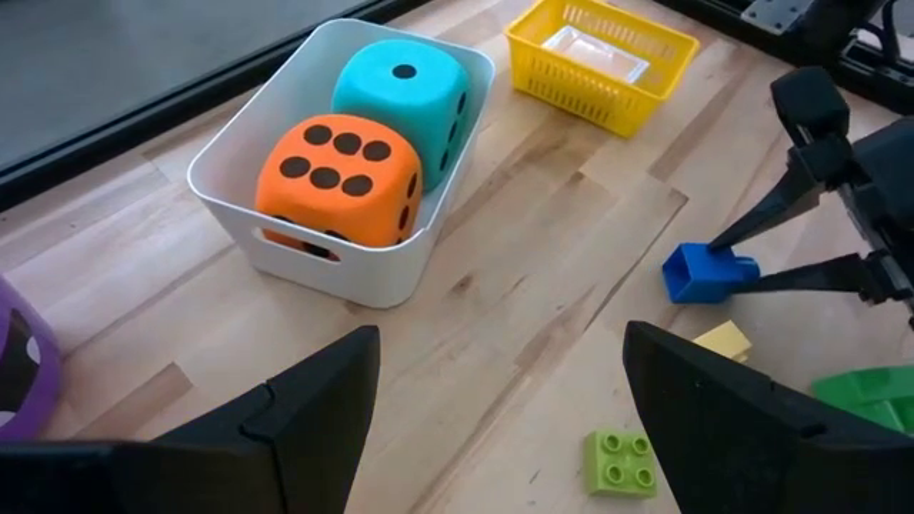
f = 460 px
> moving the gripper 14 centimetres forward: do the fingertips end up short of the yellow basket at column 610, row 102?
yes
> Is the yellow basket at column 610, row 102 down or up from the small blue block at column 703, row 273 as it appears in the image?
up
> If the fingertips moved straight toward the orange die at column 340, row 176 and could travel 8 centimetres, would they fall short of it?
yes
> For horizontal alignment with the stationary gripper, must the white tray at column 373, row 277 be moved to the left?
no
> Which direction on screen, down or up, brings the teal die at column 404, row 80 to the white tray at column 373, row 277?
down
